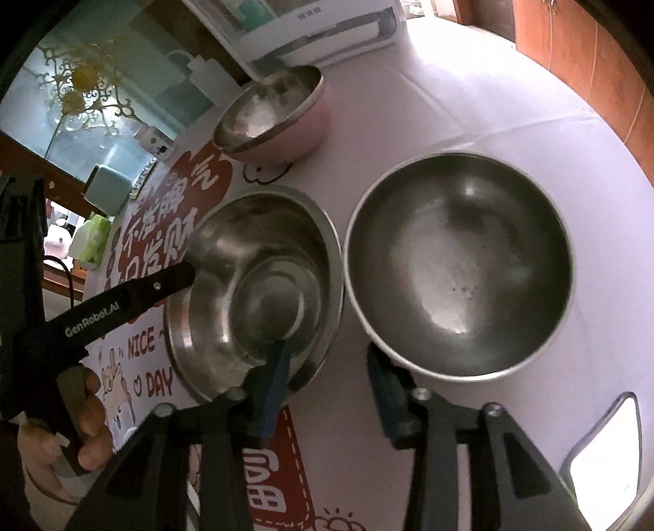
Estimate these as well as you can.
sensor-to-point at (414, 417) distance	7 cm.
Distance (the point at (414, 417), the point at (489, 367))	4 cm.
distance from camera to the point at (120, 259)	37 cm.
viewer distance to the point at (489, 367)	8 cm.
